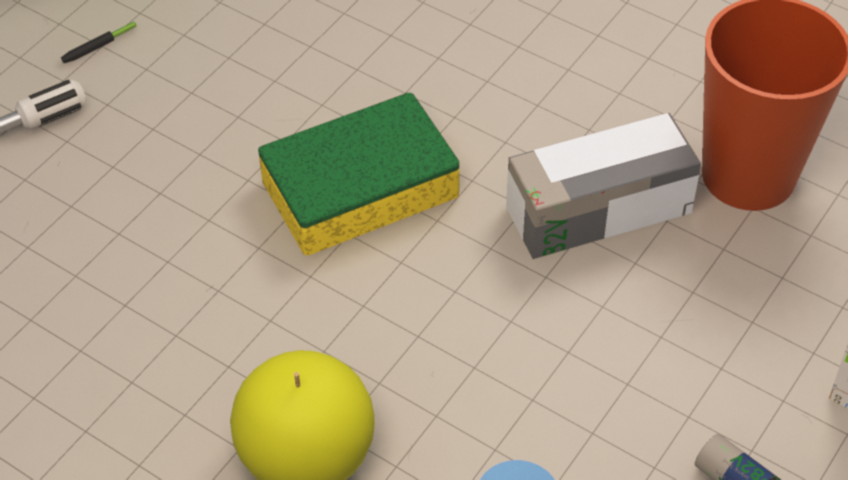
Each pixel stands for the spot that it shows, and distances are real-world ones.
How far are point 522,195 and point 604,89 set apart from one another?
13.6cm

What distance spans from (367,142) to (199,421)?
19.5 cm

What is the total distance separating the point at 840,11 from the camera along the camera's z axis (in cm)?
103.1

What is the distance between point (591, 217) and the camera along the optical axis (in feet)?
2.927

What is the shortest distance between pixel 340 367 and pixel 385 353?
79 millimetres

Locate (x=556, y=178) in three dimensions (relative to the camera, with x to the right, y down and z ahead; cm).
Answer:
(7.5, -3.5, 88.2)

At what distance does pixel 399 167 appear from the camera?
907 mm

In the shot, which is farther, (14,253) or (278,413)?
(14,253)

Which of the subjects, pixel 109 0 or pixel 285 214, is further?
pixel 109 0

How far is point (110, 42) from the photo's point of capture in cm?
101.6

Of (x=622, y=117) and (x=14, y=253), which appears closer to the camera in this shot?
(x=14, y=253)

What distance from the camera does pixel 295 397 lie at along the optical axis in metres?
0.768

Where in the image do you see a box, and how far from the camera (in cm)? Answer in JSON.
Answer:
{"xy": [601, 185], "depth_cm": 87.9}

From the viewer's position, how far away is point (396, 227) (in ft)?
3.019

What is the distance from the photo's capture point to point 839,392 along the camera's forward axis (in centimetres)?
83.4

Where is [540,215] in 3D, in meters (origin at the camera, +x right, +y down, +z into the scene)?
(0.065, -0.014, 0.874)

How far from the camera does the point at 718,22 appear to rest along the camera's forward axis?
87.3 centimetres

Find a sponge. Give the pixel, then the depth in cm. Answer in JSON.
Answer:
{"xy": [359, 172], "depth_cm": 90.5}

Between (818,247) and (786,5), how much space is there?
0.141 meters
